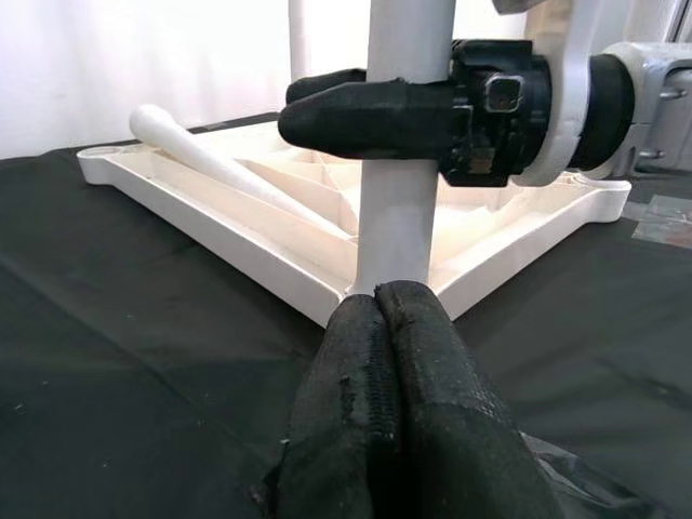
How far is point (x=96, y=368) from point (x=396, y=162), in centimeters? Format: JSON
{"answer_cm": 22}

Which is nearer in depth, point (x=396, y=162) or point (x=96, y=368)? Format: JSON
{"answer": "point (x=396, y=162)"}

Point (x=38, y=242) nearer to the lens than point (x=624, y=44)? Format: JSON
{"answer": false}

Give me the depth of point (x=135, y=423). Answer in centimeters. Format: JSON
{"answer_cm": 23}

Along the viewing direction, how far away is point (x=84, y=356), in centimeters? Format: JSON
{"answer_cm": 27}

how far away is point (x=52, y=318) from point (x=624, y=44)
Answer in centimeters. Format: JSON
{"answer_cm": 37}

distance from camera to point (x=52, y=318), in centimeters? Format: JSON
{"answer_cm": 31}

